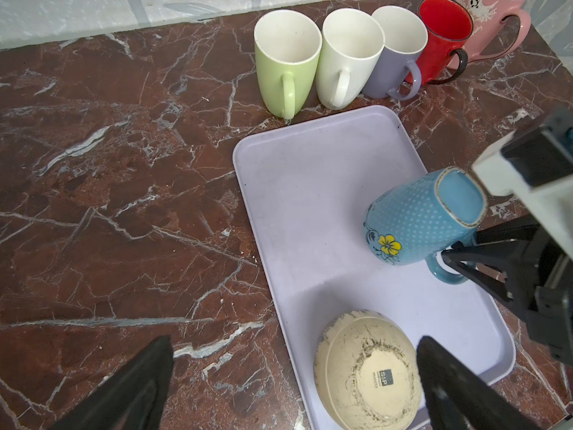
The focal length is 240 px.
Question: If the robot turns its camera a little to the left, does the handle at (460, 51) move toward the middle of the view?
Answer: no

Question: Would it be wrong to say the gripper is to the right of the handle in the wrist camera image?
Answer: yes

Question: When painting this scene from back to front, would the blue mug be painted after the handle?
Answer: yes

Question: If the rule is 'grab the handle unless it is closer to the camera than the blue mug', should the handle be grabbed?
Answer: yes

Question: Working up from the photo's lower edge, would the blue mug be met later than the handle?
Answer: no

